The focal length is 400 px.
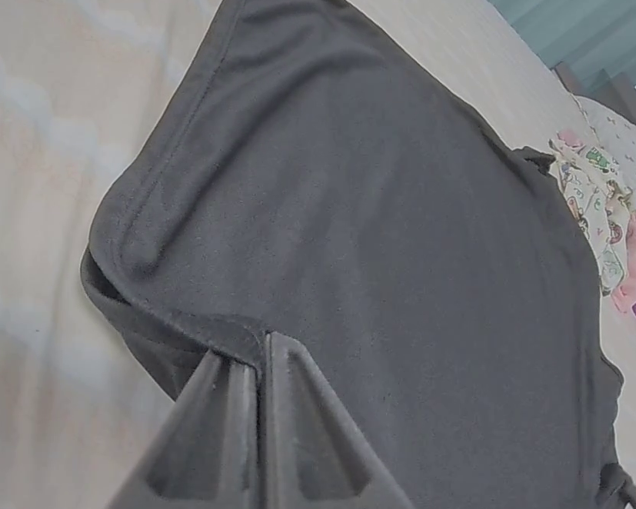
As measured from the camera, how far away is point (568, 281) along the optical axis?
49.5cm

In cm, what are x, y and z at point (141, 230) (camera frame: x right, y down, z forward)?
(-7.1, -0.7, 15.3)

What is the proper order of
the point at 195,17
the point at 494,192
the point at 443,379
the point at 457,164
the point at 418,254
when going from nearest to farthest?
the point at 195,17, the point at 443,379, the point at 418,254, the point at 457,164, the point at 494,192

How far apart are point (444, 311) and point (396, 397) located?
3.30 inches

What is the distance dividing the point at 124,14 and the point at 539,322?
0.44 m

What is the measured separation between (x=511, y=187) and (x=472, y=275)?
203 millimetres

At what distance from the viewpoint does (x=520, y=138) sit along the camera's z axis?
59.2 cm

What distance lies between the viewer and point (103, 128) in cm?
15.9

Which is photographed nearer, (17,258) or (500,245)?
(17,258)

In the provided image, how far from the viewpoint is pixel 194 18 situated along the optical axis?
0.22 metres

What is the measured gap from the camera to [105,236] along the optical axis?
14.1 cm

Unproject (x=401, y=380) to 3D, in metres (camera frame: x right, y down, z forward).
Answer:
(0.047, 0.072, 0.231)

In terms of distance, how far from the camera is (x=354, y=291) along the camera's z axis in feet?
0.74

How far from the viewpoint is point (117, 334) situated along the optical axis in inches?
5.61

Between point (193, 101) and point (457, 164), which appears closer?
point (193, 101)

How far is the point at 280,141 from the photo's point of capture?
0.745 feet

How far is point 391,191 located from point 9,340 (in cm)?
24.3

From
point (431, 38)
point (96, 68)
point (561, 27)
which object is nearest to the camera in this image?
point (96, 68)

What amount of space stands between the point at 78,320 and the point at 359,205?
0.17 metres

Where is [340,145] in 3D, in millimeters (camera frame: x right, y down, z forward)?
(16, -72, 263)

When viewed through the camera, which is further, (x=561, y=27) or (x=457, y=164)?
(x=561, y=27)

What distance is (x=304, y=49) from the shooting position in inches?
10.66

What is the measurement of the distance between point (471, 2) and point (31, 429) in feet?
3.75
